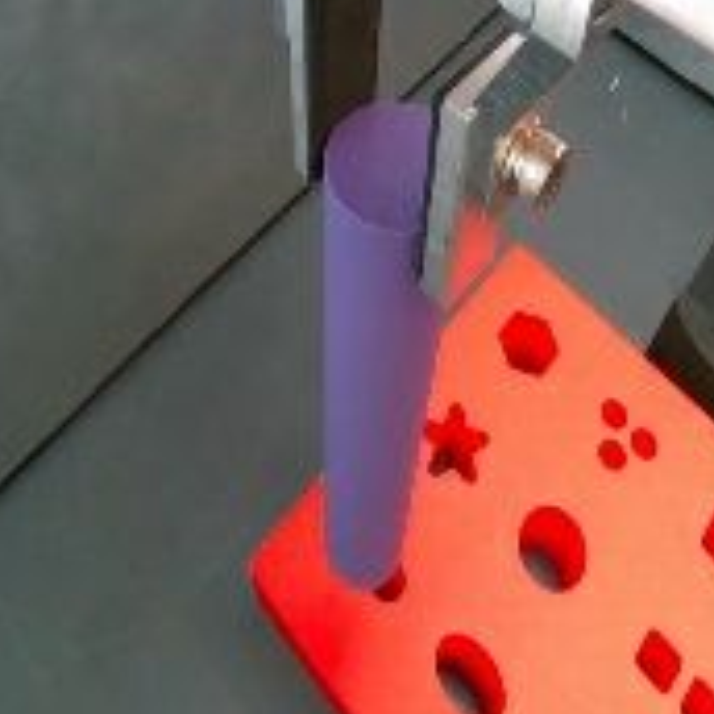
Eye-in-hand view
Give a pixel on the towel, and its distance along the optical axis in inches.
I can't tell, because I don't see any towel.
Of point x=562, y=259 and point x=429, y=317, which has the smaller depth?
Point x=429, y=317.
